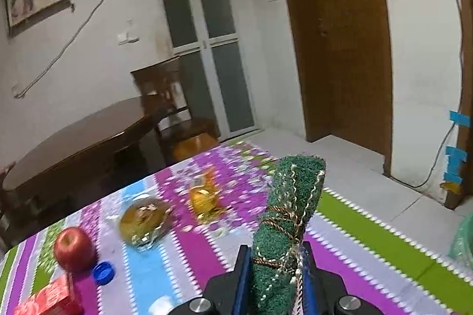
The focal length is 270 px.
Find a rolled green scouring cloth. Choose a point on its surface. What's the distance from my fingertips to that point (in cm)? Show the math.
Where the fingertips would meet: at (275, 260), depth ~ 13.1 cm
Rolled green scouring cloth: at (285, 245), depth ~ 12.5 cm
Forward = object depth - fingertip depth = 12.5 - 13.1 = -0.6 cm
Right of the fingertips ~ 0.5 cm
Down from the fingertips ~ -0.8 cm
Straight-line distance = sqrt(forward**2 + right**2 + down**2) = sqrt((-0.6)**2 + 0.5**2 + (-0.8)**2) = 1.1 cm
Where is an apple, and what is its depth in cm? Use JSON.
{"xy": [73, 248], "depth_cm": 33.7}
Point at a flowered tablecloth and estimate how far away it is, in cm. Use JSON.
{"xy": [167, 272], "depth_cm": 34.2}
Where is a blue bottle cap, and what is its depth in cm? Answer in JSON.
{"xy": [103, 272], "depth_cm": 35.1}
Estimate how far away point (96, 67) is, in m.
1.686
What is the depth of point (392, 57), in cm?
131.3
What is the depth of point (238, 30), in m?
2.253
